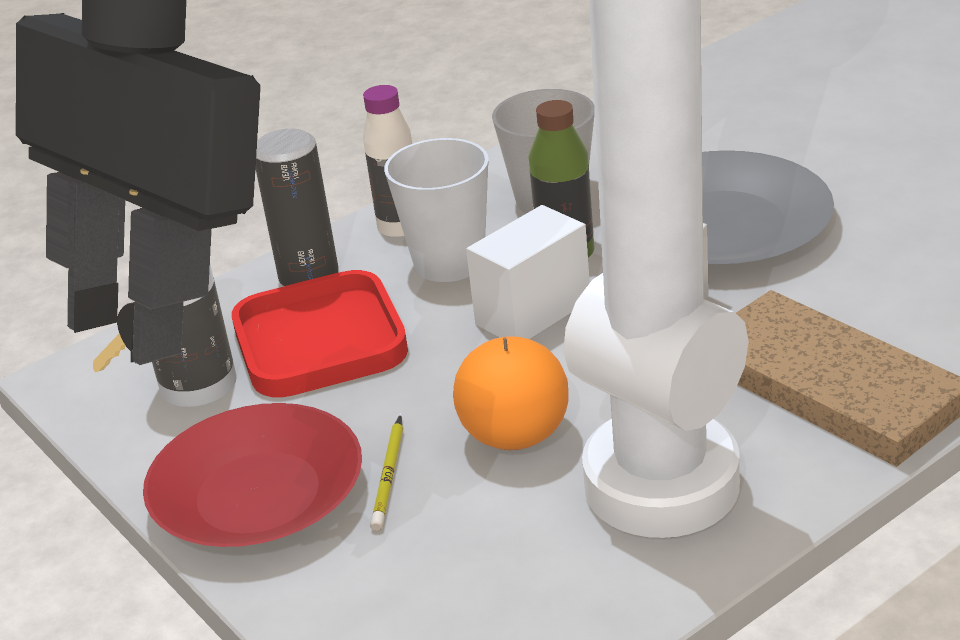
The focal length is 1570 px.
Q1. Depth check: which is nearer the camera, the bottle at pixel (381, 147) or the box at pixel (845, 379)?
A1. box

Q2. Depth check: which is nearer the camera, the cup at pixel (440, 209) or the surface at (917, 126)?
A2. cup at pixel (440, 209)

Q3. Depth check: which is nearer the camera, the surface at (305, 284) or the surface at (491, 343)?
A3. surface at (491, 343)

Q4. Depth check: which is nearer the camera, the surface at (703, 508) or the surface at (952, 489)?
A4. surface at (703, 508)

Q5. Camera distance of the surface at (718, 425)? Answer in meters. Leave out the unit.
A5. 1.09

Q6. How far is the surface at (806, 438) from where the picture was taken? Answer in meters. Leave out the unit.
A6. 1.12

